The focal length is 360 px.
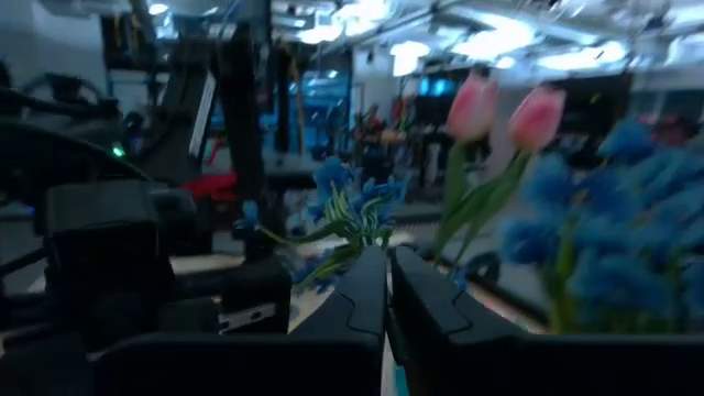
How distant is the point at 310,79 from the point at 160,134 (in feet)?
16.801

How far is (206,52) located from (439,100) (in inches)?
178.34

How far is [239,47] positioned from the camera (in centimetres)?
42.6

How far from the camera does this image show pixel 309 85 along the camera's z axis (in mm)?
5152

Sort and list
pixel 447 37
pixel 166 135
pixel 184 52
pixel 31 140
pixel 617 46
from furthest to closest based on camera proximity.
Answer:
1. pixel 447 37
2. pixel 617 46
3. pixel 184 52
4. pixel 166 135
5. pixel 31 140

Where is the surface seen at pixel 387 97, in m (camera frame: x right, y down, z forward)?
(0.457, -1.457, 5.092)

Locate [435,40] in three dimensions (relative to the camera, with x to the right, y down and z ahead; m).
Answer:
(1.102, -2.216, 4.953)

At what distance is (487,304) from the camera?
58.9cm

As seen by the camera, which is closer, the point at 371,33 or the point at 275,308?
the point at 275,308

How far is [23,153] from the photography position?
19.5cm

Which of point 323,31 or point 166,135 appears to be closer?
point 166,135

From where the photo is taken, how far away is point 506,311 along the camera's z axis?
568 millimetres

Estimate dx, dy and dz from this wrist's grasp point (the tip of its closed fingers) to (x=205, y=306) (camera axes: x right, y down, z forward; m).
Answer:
(-0.092, 0.039, 0.085)

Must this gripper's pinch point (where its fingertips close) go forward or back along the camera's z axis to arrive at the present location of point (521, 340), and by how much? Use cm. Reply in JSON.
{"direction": "back", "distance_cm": 7.1}

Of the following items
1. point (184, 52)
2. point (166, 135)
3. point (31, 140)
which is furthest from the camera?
point (184, 52)

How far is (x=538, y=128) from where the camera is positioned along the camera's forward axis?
0.267 m

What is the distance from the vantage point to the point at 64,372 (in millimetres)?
152

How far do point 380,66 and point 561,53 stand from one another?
241.8cm

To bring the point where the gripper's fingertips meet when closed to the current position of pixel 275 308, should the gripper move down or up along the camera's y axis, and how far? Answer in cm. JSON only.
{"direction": "down", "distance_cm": 5.2}

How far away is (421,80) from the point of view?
501.6 cm

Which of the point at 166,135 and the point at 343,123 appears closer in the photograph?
the point at 166,135

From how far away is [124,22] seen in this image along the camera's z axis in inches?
169.80

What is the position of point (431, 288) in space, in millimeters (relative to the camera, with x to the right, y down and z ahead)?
(16, 19, 76)

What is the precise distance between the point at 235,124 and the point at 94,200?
336 mm

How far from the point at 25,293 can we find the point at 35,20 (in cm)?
501.3

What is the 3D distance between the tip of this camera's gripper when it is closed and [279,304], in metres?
0.144

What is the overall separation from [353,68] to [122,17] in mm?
2923
